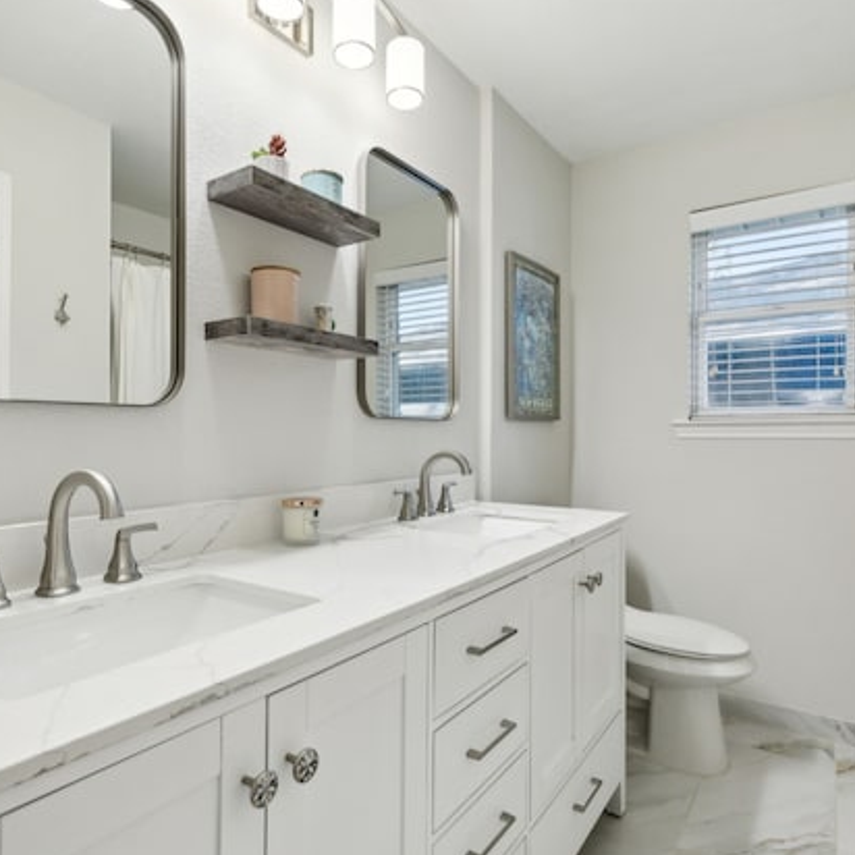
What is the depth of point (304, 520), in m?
1.361
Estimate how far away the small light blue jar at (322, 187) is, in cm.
147.9
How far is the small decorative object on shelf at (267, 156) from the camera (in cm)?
135.4
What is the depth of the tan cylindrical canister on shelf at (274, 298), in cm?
139.0
